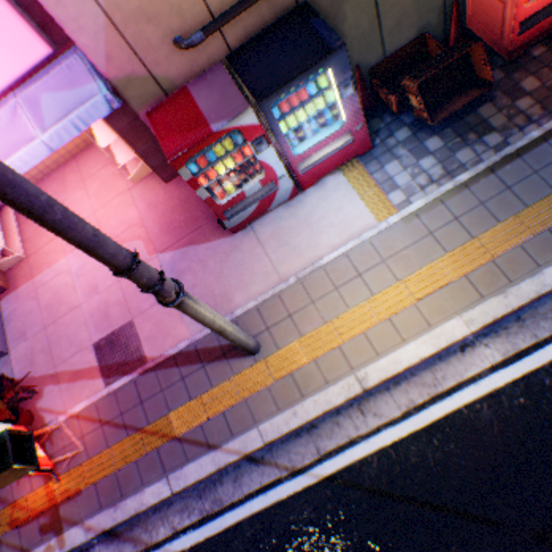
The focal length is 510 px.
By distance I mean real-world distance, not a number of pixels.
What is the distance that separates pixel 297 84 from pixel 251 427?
414 cm

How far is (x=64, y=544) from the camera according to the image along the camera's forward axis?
6.64m

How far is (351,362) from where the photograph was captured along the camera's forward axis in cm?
640

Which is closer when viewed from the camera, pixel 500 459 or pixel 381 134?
pixel 500 459

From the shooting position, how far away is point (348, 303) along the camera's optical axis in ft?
21.9

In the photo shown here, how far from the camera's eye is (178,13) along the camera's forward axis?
5226 mm

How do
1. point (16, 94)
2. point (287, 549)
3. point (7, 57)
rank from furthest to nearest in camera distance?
point (287, 549) > point (16, 94) > point (7, 57)

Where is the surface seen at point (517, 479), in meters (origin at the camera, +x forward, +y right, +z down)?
(5.74, 2.45, 2.10)

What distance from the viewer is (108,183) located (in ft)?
28.3

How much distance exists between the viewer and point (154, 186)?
27.2ft

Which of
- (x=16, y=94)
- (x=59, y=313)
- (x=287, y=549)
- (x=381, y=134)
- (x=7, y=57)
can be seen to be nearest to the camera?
(x=7, y=57)

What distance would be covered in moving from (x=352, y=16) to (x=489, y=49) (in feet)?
7.11

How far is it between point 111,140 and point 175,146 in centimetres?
241

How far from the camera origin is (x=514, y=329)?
6217 mm

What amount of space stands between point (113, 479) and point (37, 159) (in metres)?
4.33

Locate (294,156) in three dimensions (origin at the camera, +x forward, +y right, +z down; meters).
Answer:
(6.60, 0.19, -1.56)

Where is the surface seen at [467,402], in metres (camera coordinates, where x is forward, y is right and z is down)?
(6.11, 2.10, 1.40)

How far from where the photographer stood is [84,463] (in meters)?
6.93

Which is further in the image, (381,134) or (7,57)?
(381,134)

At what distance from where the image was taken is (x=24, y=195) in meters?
2.85

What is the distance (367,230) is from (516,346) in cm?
218

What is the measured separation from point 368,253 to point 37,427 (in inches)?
216

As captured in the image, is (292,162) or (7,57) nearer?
(7,57)
